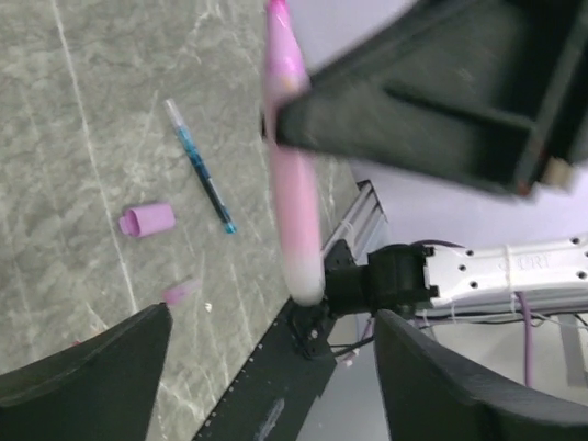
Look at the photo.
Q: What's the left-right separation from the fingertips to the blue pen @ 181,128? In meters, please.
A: left: 0.101 m
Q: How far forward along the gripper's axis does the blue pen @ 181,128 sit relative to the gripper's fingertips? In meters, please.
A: 0.283 m
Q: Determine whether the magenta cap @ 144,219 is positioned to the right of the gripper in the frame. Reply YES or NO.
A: NO
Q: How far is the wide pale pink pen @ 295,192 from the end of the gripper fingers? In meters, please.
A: 0.044 m
